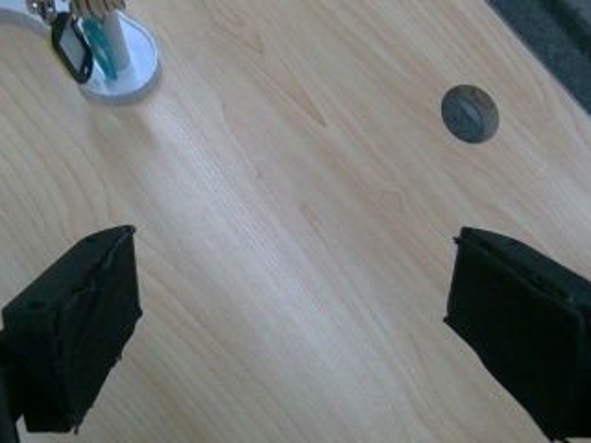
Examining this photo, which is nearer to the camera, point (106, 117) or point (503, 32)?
point (106, 117)

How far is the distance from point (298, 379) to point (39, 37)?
0.288 metres

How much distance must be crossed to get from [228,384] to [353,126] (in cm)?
19.9

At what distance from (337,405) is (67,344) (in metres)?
0.232

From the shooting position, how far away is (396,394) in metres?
0.273

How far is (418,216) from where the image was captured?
30.0cm

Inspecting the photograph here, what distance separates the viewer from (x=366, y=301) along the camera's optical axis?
0.279 meters

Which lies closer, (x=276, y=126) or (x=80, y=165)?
(x=80, y=165)

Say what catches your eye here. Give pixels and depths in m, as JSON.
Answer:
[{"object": "black tag", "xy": [72, 47], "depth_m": 0.200}]

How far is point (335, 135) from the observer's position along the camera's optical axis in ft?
0.969

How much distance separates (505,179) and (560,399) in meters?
0.284

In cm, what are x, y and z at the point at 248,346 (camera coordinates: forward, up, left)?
(25.5, -8.0, 3.1)

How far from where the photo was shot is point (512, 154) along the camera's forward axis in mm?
329

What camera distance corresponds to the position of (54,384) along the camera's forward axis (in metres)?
0.061

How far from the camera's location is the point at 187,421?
239 mm

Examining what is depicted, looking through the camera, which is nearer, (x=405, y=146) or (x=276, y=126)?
(x=276, y=126)

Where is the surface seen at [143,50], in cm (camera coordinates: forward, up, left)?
(26.1, 11.5, 10.3)

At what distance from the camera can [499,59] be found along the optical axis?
34.1cm
